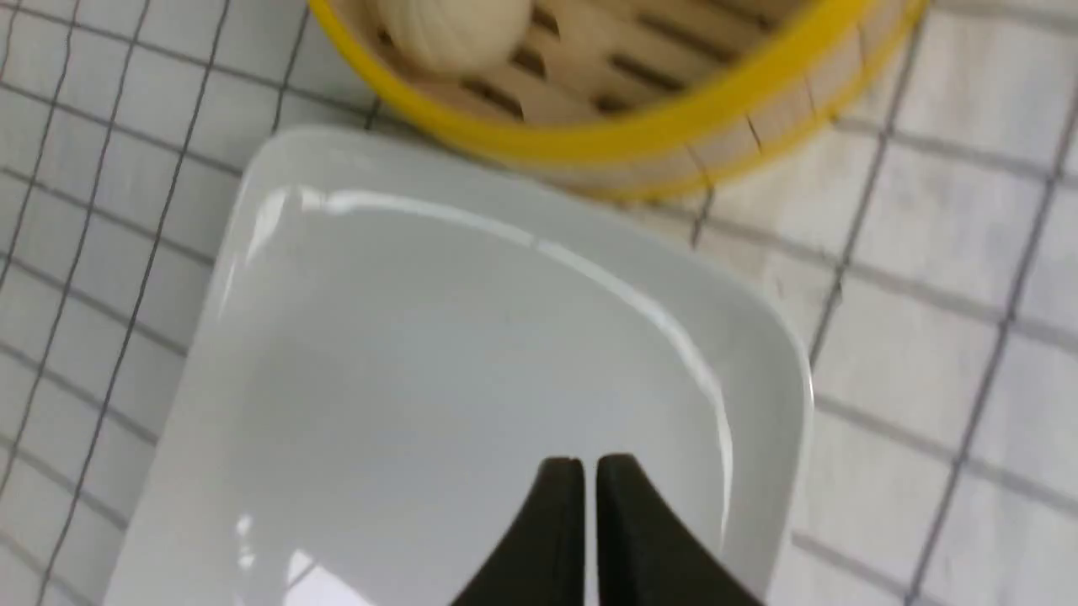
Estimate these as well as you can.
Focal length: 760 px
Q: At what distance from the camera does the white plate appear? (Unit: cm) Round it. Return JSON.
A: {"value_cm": 31}
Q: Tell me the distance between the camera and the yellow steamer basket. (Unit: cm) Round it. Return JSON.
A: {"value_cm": 27}
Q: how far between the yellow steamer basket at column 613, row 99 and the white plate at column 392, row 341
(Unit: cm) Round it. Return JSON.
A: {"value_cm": 13}
